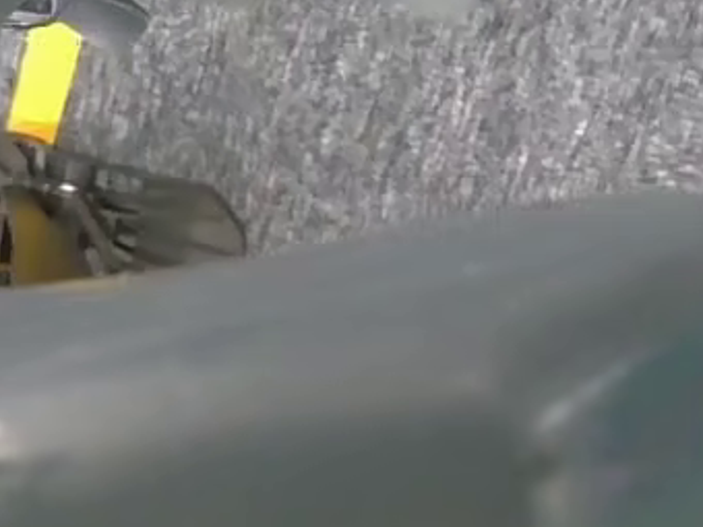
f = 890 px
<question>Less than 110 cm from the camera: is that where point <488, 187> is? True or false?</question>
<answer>True.</answer>
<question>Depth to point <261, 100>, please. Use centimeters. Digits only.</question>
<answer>56.7</answer>
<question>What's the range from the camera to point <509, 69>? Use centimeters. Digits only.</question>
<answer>55.2</answer>
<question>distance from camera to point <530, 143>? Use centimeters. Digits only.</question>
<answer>56.4</answer>
